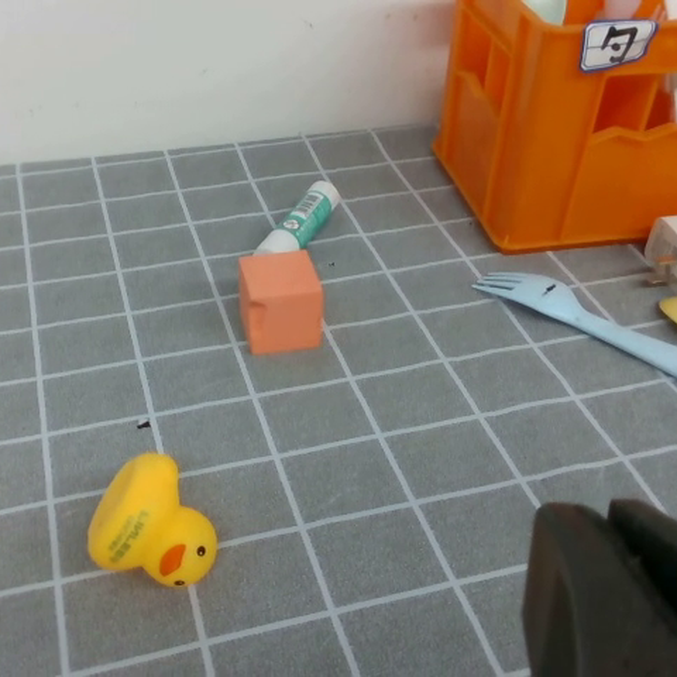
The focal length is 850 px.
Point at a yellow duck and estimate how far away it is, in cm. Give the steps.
Location: (143, 528)
Endpoints: (100, 502), (214, 533)
Apparent size = √((214 - 100)² + (533 - 502)²) = 118 px
Actual size ≈ 4.6 cm
Depth = focal length × actual size / apparent size = 850 × 4.6 / 118 = 33.1 cm
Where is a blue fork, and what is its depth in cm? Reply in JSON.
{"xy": [538, 292], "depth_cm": 45.5}
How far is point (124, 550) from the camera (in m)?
0.310
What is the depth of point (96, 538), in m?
0.316
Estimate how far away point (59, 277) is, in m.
0.488
